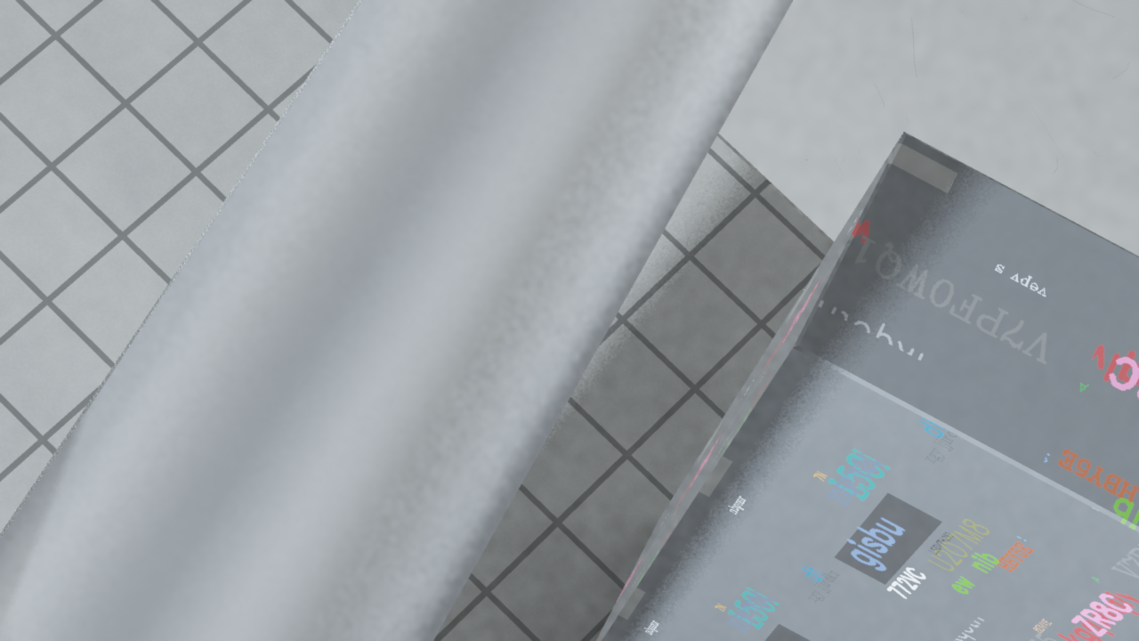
- between point column 299, row 297 and point column 81, row 167 which is further from camera
- Point column 81, row 167
- What depth does the camera see point column 436, row 490 at?
- 41.4cm
- At what distance from the camera does point column 523, row 488 appear?
- 99.3cm
- Is point column 769, row 607 in excess of 200cm from the lens? Write 1 for yes and 0 for no.
- 0
